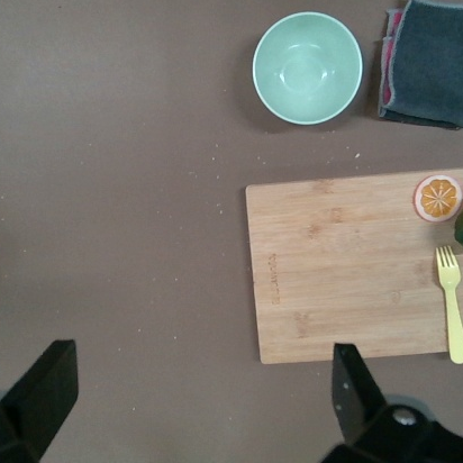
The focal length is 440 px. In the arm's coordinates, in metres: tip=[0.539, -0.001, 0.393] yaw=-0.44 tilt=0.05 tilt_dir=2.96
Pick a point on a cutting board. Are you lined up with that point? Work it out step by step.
Cutting board: pixel (343, 246)
Going straight down, the gripper lands at: (242, 201)
Gap right in the picture ≈ 0.127 m
Gap up in the picture ≈ -0.055 m
Picture right, in the arm's axes = (cos(yaw), sin(yaw)) = (cos(-0.44), sin(-0.44)) = (0.905, -0.426)
Picture up, in the arm's axes = (-sin(yaw), cos(yaw)) = (0.426, 0.905)
Move = gap right × picture right + gap up × picture up = 0.127 × (0.905, -0.426) + (-0.055) × (0.426, 0.905) = (0.092, -0.104) m
New position = tip + move = (0.539, -0.001) + (0.092, -0.104) = (0.631, -0.105) m
Length of the move = √(0.092² + (-0.104)²) = 0.139 m
Lined up (within 0.02 m)? 0.139 ≥ 0.02, so no
